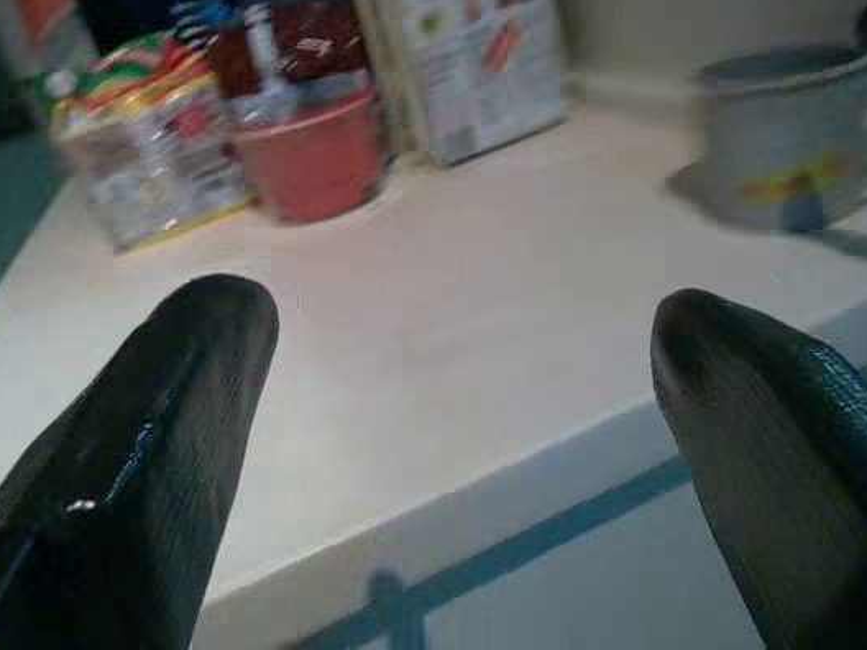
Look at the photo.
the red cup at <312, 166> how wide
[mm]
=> About 104 mm, judging by the image.
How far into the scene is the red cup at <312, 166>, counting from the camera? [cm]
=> The depth is 50.2 cm.
